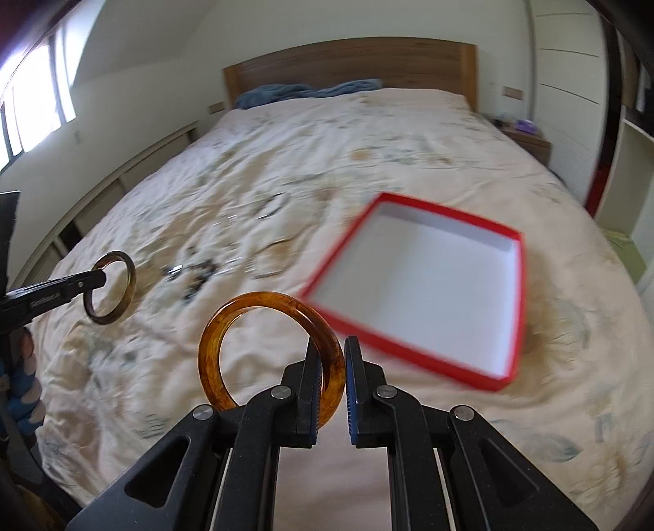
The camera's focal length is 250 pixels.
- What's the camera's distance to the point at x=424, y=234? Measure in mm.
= 324
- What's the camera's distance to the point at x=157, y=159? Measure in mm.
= 1453
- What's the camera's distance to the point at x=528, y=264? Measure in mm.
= 259
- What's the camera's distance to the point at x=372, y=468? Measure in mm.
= 142
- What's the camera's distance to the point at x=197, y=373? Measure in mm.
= 226
